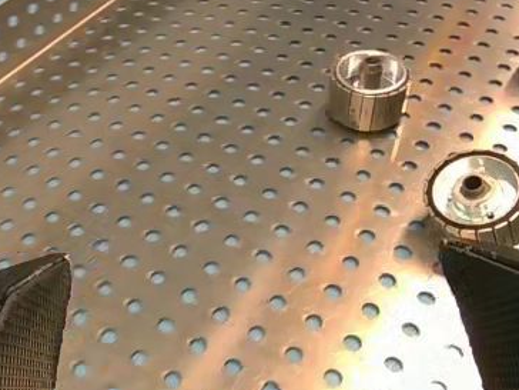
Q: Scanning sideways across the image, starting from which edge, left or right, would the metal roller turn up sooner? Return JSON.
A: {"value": "right"}
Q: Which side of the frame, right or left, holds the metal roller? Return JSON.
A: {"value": "right"}
